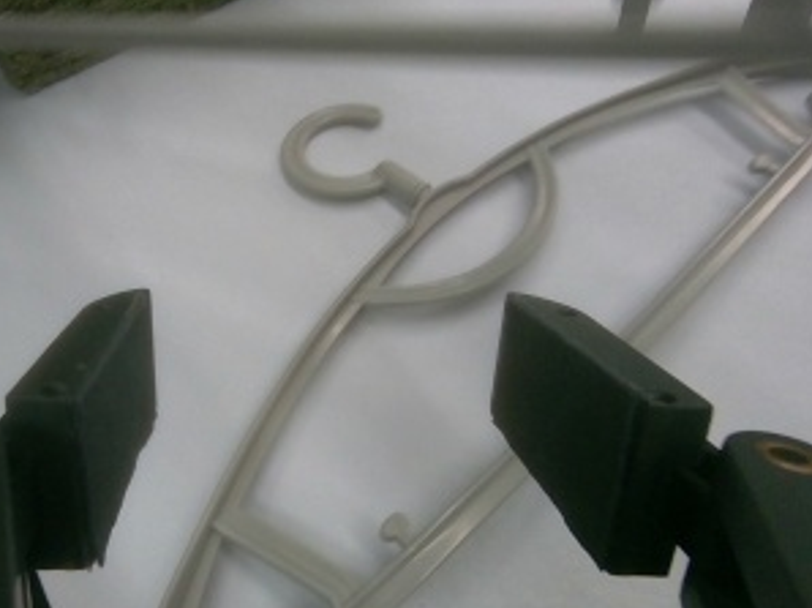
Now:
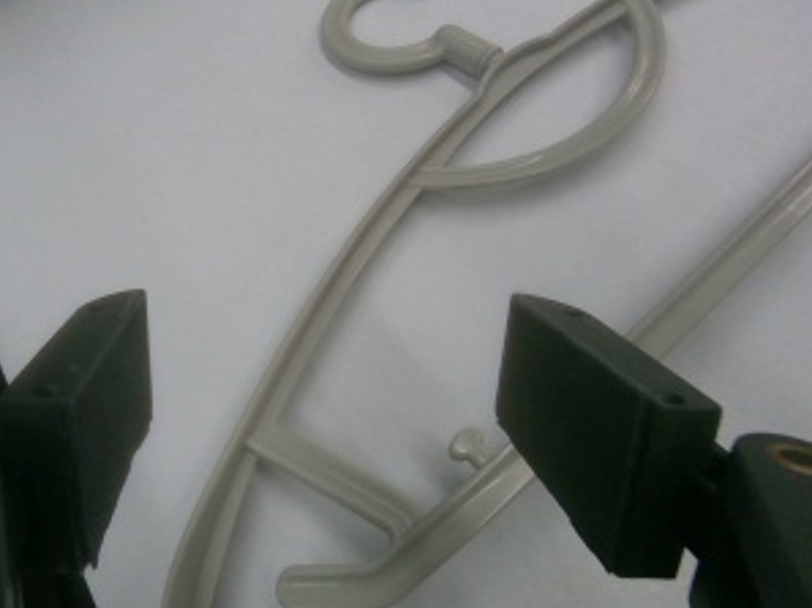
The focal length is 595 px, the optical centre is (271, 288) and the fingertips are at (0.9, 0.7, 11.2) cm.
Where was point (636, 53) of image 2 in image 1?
[535, 195]
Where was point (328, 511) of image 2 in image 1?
[280, 586]
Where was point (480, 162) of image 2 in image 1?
[412, 282]
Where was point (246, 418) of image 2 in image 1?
[213, 503]
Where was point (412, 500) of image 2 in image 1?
[351, 574]
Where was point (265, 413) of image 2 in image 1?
[229, 497]
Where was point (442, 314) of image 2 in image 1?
[380, 413]
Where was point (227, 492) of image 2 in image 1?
[195, 569]
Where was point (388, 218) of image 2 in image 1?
[336, 326]
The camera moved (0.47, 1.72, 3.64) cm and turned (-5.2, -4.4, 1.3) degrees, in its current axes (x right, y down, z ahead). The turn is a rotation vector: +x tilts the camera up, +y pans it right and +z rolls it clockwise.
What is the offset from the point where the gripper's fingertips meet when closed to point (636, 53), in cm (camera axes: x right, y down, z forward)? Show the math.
Match in image 1: (535, 195)
Lens distortion: small
Corrected for the turn = (535, 195) rotated by (5.2, 4.4, -1.3) degrees = (595, 127)
Parallax in y = 127 - 53 = 74 px
Pixels from centre = 127 - 288 = -161 px
Depth = (focal length * move down - pixels from centre * move ahead) / parallax = (595 * 1.72 - (-161) * 3.64) / 74 = (1023.4 - (-586.04)) / 74 = 1609.44 / 74 = 21.7 cm
Right of the camera: about 13.4 cm
Down from the camera: about -8.7 cm
Offset = (right, down, depth) - fingertips = (13.4, -8.7, 21.7) - (0.9, 0.7, 11.2) = (12.5, -9.4, 10.5) cm
Between the fingers? no
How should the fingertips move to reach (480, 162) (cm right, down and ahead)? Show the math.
Match in image 1: (412, 282)
Lens distortion: small
Corrected for the turn = (412, 282) rotated by (5.2, 4.4, -1.3) degrees = (461, 223)
Parallax in y = 223 - 162 = 61 px
Pixels from centre = 223 - 288 = -65 px
Depth = (focal length * move down - pixels from centre * move ahead) / parallax = (595 * 1.72 - (-65) * 3.64) / 61 = (1023.4 - (-236.6)) / 61 = 1260 / 61 = 20.7 cm
Right of the camera = (x - centre x) * depth / focal length = (480 - 271) * 20.7 / 595 = 7.3 cm
Down from the camera = (y - centre y) * depth / focal length = (162 - 288) * 20.7 / 595 = -4.4 cm
Offset = (right, down, depth) - fingertips = (7.3, -4.4, 20.7) - (0.9, 0.7, 11.2) = (6.4, -5.1, 9.5) cm
Between the fingers? no
